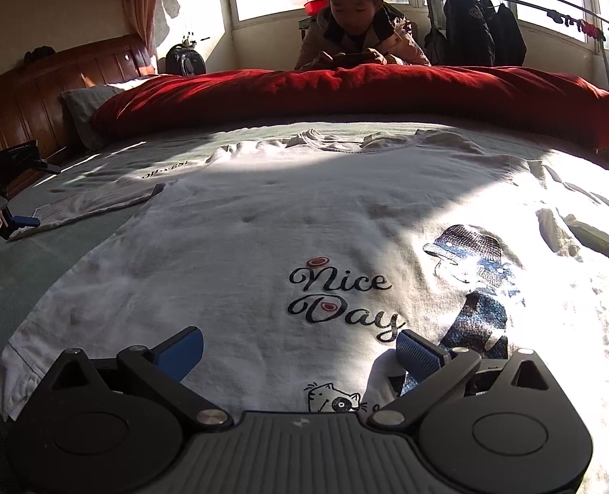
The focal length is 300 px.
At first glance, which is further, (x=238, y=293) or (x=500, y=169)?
(x=500, y=169)

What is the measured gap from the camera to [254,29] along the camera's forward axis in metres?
2.05

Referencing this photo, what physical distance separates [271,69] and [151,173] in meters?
2.23

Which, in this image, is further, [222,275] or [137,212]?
[137,212]

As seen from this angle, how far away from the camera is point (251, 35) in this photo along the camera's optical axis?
6.863 ft

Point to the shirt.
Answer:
[270, 210]

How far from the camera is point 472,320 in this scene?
145mm

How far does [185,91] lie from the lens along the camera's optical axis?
0.80 m

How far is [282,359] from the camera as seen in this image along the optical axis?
0.471 feet

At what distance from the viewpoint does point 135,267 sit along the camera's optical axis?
0.23m

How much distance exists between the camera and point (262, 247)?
22.4 cm

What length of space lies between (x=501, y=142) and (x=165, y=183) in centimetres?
53.9

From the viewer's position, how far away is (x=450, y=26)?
1104 mm

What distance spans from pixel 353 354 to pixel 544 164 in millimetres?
377

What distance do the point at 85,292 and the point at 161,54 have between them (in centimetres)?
202.0

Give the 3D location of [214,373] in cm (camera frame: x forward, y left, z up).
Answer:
(13.9, 4.7, -6.4)

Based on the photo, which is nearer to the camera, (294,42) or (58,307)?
(58,307)

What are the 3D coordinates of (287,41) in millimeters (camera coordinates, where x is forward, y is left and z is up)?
(2029, 133, 1690)
